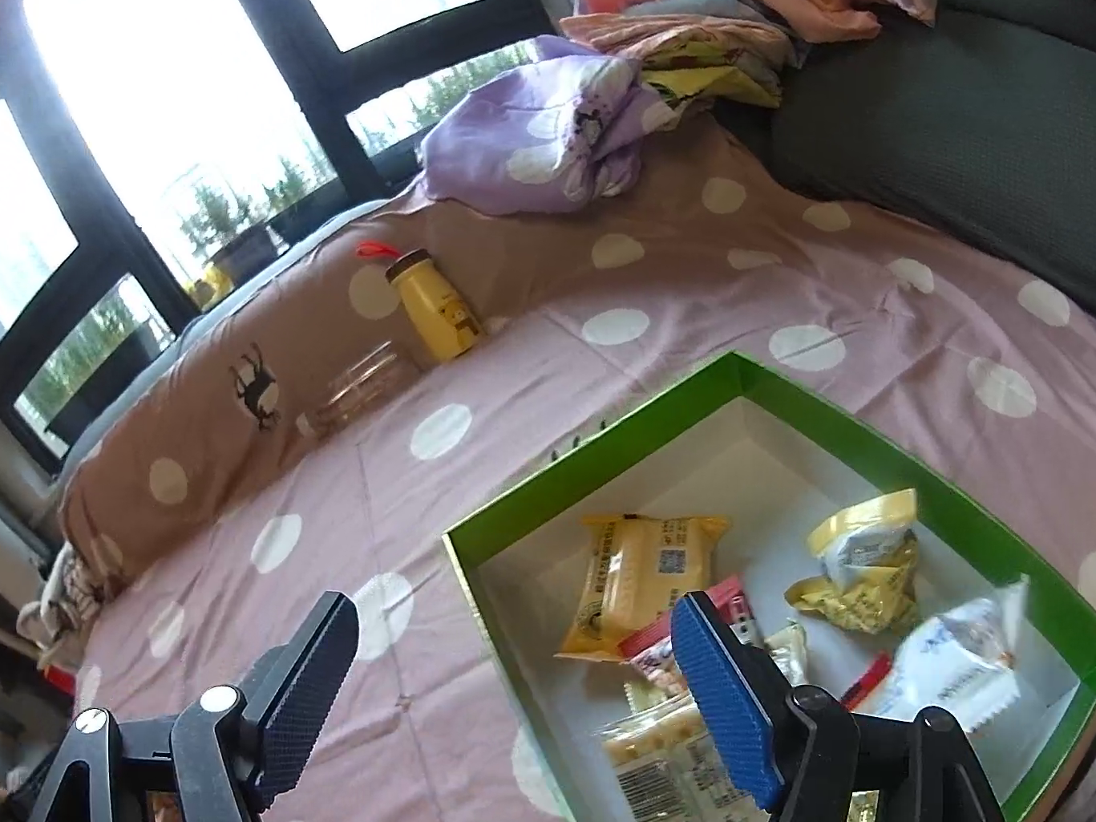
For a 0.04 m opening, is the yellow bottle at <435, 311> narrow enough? no
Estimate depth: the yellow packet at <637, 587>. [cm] 23.2 cm
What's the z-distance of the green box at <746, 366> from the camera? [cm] 25.9 cm
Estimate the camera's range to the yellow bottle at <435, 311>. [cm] 54.4 cm
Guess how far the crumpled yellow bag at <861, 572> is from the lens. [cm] 16.5 cm
